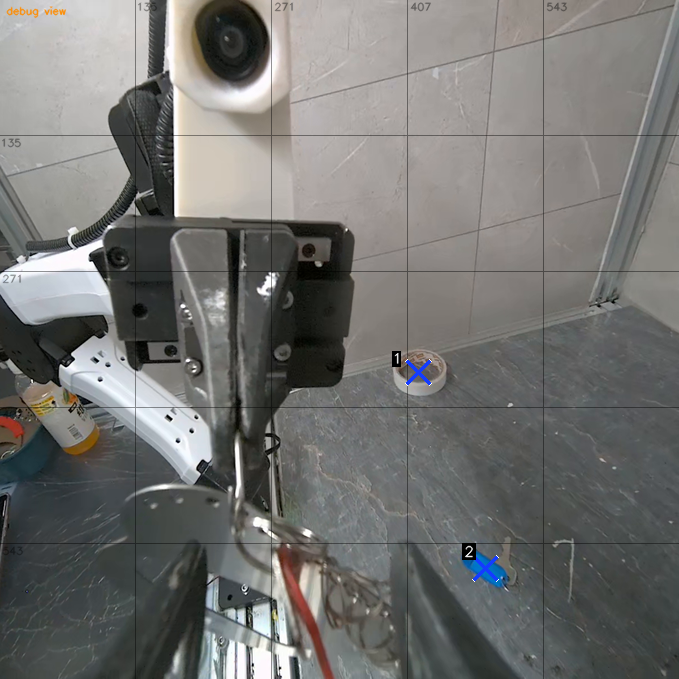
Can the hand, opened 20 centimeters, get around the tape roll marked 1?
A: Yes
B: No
A
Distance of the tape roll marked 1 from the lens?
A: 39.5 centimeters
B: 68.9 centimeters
B
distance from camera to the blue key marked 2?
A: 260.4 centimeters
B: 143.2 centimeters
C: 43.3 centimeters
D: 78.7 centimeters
C
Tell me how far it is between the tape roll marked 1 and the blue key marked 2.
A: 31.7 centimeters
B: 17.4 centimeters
A
